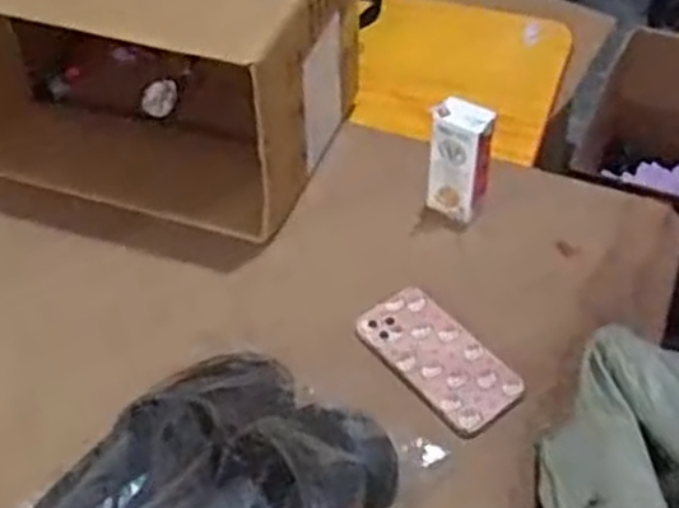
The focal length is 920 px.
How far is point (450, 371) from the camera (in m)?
0.870
